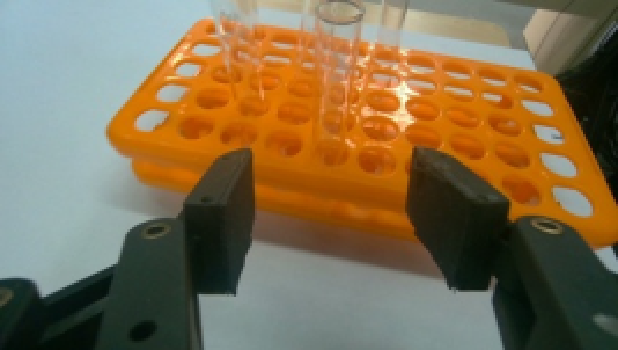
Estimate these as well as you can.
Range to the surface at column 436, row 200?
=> 88mm.
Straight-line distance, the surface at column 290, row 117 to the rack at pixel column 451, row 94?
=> 98mm.
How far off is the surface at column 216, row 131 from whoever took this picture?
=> 154mm.
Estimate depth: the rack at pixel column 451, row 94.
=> 188mm.
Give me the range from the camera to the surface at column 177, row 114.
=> 160mm.
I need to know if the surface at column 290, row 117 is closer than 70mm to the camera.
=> No.
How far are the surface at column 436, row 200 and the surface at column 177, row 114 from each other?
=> 130mm.
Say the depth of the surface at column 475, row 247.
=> 76mm.
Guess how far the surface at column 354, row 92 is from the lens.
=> 182mm.
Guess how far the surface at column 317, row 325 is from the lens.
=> 149mm.
